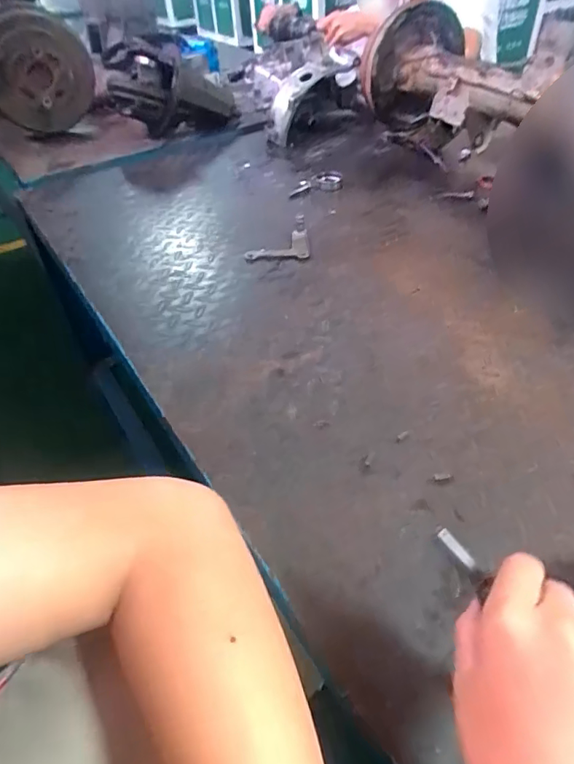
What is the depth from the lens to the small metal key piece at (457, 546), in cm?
28.3
